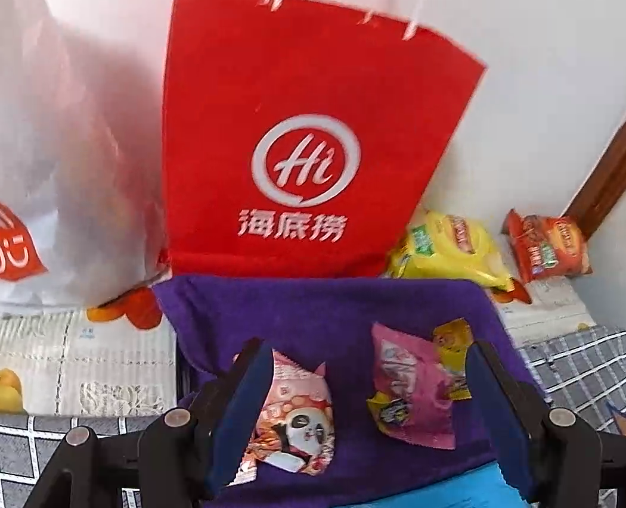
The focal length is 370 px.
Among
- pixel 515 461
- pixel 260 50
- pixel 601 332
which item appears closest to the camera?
pixel 515 461

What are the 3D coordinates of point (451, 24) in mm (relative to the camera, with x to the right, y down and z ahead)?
(139, -248, 316)

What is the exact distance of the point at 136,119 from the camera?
325 millimetres

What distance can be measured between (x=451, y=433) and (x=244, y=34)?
0.360 m

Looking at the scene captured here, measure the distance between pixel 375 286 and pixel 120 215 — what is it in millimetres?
258

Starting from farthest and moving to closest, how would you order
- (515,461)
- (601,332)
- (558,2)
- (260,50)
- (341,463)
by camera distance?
(601,332) > (558,2) > (341,463) > (260,50) > (515,461)

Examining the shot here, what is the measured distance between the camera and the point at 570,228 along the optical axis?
537mm

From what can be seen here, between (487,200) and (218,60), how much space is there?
0.465m

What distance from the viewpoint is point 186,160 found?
26.1 cm

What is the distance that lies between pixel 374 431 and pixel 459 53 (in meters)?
0.311

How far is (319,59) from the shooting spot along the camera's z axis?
221 mm

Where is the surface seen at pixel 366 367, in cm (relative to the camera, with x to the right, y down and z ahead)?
(4.9, 10.8, 33.6)

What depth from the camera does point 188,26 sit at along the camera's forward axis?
0.614 feet

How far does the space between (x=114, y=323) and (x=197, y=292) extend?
9.3 cm

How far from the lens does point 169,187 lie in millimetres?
275

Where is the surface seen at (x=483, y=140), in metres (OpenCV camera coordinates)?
(0.226, -0.156, 0.440)

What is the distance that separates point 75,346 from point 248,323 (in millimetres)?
174

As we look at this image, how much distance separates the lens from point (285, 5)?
192 mm

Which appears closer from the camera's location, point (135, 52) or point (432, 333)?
point (135, 52)

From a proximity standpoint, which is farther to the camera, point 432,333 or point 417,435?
point 432,333

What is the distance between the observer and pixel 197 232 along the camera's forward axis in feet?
1.039

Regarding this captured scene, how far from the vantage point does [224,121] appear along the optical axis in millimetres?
245
